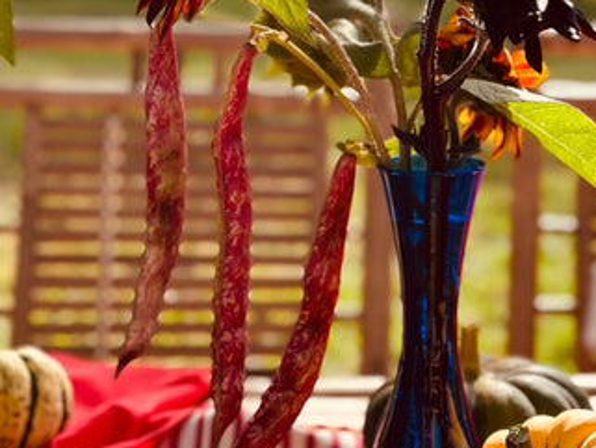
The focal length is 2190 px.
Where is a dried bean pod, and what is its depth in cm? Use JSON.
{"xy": [231, 250], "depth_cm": 99.6}
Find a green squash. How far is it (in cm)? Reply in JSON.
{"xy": [494, 391], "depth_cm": 112.8}
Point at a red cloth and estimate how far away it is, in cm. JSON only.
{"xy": [101, 435], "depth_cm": 127.4}
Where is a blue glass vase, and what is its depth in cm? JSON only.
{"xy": [426, 361], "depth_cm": 104.2}
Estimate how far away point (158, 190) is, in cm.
100.4
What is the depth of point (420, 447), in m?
1.045
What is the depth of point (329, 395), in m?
1.421
